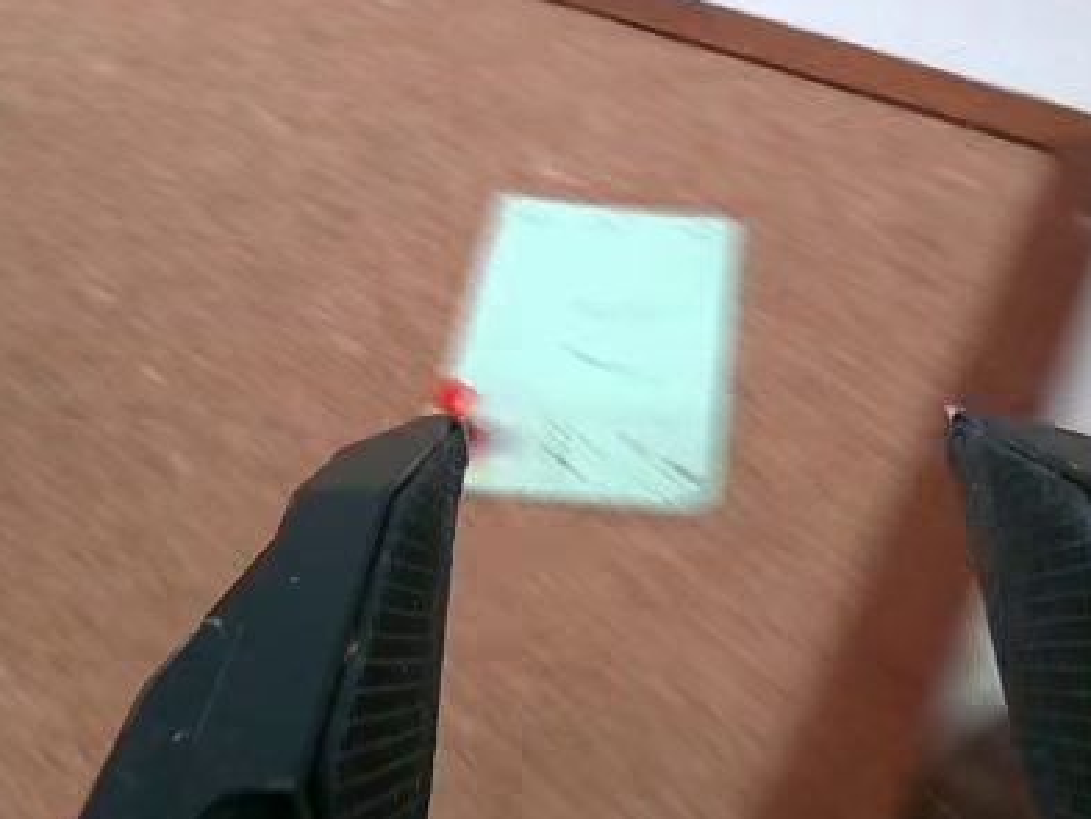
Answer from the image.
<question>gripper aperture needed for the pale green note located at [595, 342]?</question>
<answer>Close to 5 cm.</answer>
